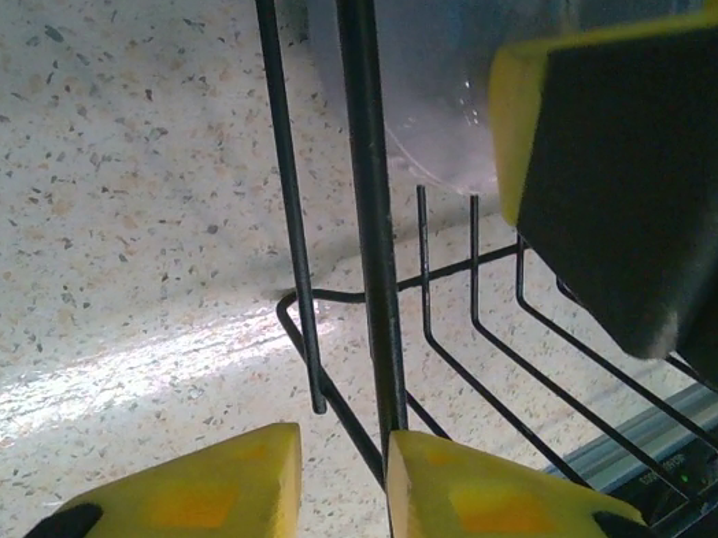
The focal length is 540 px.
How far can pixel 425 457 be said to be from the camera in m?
0.078

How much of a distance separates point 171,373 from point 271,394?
4.2 cm

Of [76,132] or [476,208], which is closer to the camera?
[76,132]

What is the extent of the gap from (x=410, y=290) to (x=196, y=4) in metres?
0.140

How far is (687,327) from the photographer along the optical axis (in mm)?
91

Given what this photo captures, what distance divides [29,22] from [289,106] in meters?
0.081

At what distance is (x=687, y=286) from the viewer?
8.4 centimetres

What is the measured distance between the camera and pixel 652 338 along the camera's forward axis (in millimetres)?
92

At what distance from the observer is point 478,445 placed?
0.952 feet

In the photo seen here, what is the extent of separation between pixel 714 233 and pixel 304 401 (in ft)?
0.575

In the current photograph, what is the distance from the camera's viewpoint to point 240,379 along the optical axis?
206 millimetres

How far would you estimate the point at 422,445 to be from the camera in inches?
3.21

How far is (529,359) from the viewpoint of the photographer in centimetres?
29.2

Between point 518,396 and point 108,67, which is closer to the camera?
point 108,67

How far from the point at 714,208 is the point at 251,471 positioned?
73 millimetres

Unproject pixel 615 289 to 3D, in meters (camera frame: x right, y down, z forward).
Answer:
(0.044, 0.004, 0.093)

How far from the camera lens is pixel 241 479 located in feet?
0.231

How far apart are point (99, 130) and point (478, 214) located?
0.159 metres

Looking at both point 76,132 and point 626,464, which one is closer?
point 76,132

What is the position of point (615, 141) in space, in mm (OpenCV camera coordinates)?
(39, -20, 83)

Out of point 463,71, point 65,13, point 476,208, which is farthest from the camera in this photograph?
point 476,208

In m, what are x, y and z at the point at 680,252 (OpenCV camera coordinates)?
(0.048, -0.002, 0.081)

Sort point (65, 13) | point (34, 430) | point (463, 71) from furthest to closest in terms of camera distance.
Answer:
1. point (34, 430)
2. point (65, 13)
3. point (463, 71)
